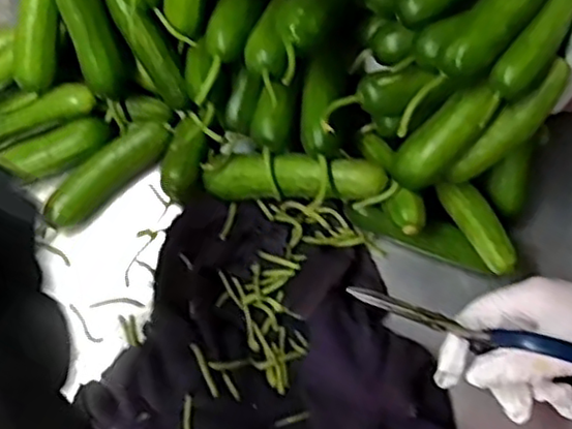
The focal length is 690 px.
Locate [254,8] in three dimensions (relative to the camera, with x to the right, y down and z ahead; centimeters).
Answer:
(-2.2, -14.6, 48.1)

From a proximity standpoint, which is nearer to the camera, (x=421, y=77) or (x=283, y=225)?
(x=421, y=77)

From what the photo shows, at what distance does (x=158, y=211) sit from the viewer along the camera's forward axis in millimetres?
559

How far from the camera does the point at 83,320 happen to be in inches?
21.13

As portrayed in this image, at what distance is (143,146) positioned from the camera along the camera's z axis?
54.5 cm

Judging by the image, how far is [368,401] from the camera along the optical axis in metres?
0.473

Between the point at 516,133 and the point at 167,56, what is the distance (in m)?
0.265

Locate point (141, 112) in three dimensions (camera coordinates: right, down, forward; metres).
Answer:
(-0.118, -0.084, 0.560)

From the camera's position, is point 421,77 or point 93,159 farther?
point 93,159

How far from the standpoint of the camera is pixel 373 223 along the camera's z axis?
0.523 meters

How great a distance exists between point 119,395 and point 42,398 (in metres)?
0.187

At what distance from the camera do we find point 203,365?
503mm

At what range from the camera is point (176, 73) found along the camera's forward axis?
0.530m

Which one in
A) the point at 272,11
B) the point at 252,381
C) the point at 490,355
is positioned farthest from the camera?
the point at 252,381

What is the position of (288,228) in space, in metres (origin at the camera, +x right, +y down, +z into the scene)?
(0.002, 0.011, 0.524)

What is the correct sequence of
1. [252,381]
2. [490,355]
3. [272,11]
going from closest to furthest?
[490,355]
[272,11]
[252,381]

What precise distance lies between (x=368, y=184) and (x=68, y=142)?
0.236 m

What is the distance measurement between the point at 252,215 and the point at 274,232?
0.90 inches

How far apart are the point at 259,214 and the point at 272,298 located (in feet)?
0.215

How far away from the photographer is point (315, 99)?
0.484m

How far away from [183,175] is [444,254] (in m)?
0.207

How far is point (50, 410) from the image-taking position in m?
0.313

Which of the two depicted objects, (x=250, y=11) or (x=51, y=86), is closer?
(x=250, y=11)
